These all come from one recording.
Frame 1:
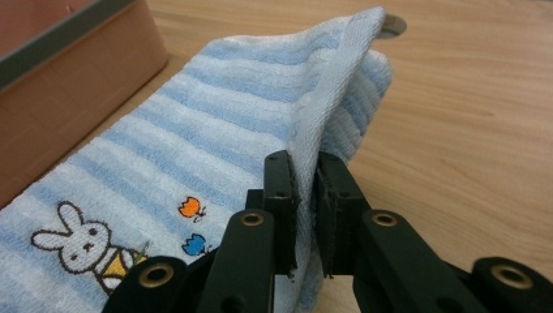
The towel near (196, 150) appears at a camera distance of 11.8 centimeters.
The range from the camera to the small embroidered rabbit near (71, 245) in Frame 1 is 8.8 centimeters.
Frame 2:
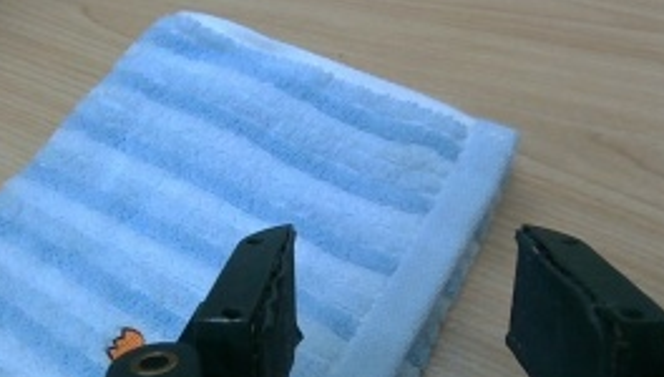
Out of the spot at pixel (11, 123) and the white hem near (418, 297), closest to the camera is the white hem near (418, 297).
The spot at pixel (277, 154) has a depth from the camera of 14.9 centimeters.
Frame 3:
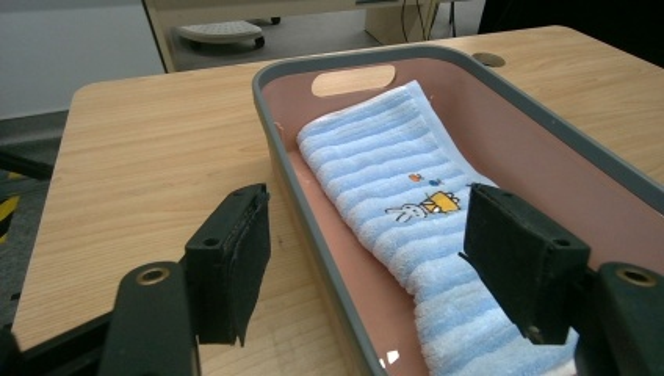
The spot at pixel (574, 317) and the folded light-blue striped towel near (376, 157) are 23.3 centimeters apart.
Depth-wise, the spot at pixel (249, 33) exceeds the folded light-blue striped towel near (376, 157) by 144.3 centimeters.
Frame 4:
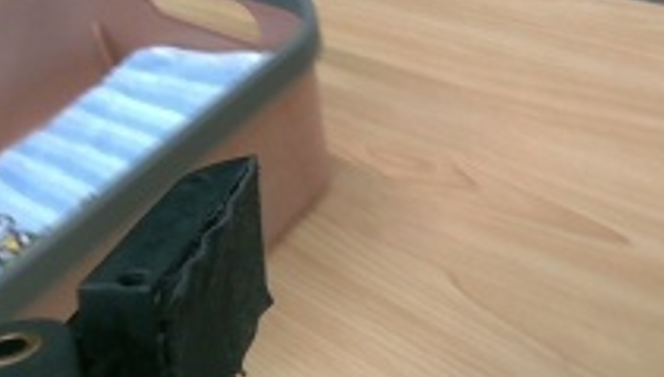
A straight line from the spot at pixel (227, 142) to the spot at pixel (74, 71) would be 19.1 centimeters long.
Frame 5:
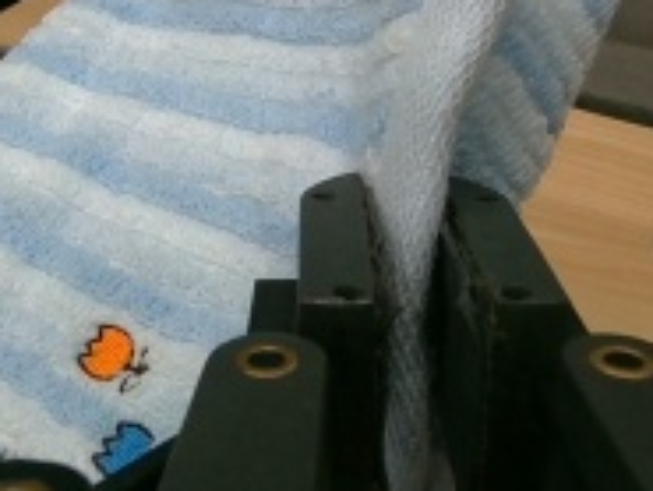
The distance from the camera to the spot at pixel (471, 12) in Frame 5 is 9.6 centimeters.
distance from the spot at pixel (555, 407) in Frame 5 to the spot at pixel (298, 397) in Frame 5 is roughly 2.4 centimeters
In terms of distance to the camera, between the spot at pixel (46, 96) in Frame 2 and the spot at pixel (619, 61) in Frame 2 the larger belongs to the spot at pixel (46, 96) in Frame 2.
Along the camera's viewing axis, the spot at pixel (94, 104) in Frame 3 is 37.8 centimeters out.
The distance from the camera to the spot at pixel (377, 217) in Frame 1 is 6.9 centimeters.
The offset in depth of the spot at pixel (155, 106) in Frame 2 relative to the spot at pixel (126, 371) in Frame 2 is 9.8 centimeters.
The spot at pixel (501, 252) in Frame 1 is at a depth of 15.4 centimeters.
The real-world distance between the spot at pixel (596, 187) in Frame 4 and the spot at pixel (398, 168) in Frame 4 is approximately 9.3 centimeters.
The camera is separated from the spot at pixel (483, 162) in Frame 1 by 18.8 centimeters.
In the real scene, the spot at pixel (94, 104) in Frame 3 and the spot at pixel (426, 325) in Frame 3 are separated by 40.9 centimeters, point to point.
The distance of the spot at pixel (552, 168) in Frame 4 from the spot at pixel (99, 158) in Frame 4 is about 20.9 centimeters.
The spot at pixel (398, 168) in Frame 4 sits 32.7 centimeters from the camera.
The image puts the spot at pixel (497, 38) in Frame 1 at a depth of 26.1 centimeters.
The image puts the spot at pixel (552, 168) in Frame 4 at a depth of 30.8 centimeters.
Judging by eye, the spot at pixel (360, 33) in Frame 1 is 9.9 centimeters from the camera.
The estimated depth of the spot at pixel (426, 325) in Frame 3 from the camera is 17.7 centimeters.
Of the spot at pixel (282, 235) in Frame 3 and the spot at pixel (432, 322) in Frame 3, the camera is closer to the spot at pixel (432, 322) in Frame 3.
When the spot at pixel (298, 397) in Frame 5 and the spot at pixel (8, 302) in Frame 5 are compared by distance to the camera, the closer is the spot at pixel (298, 397) in Frame 5.
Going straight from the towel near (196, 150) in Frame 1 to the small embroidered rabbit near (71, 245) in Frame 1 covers 5.3 centimeters.
